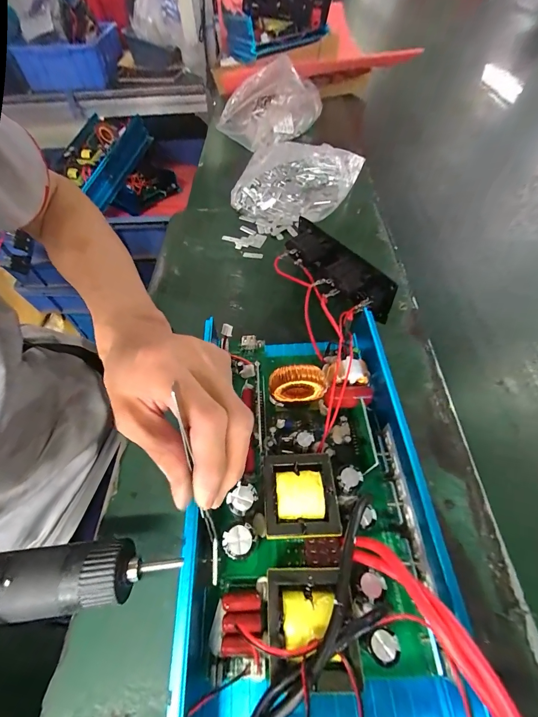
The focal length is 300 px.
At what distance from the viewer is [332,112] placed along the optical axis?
0.709 m

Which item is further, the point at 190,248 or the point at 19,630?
the point at 19,630

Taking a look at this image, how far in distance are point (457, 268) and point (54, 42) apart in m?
1.431

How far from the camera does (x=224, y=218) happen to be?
16.56 inches

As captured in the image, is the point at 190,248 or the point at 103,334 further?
the point at 190,248

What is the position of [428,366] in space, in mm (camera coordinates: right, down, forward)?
(146, 7, 285)

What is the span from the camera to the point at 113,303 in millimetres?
233

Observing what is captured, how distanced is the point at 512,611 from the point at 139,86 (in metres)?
1.135

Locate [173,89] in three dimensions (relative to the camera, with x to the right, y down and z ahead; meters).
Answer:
(-0.243, -0.681, 0.733)

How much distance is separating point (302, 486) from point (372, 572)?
0.055 m

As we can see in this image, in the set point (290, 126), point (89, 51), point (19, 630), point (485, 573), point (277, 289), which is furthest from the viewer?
point (19, 630)

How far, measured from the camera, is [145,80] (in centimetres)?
75.5

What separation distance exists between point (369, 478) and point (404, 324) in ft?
0.524

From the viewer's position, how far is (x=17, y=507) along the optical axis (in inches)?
11.57

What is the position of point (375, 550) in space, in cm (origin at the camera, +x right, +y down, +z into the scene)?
(5.5, 9.9, 16.0)

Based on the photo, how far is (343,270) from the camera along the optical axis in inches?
11.15

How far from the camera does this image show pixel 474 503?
22.4cm

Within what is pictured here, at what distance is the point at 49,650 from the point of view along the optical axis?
796mm

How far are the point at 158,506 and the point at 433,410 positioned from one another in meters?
0.234

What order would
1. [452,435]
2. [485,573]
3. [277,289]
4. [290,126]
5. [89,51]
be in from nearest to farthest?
[485,573]
[452,435]
[277,289]
[290,126]
[89,51]

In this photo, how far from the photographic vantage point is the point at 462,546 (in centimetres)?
21.0

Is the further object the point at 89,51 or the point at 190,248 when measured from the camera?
the point at 89,51

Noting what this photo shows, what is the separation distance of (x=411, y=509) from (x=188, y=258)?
344mm
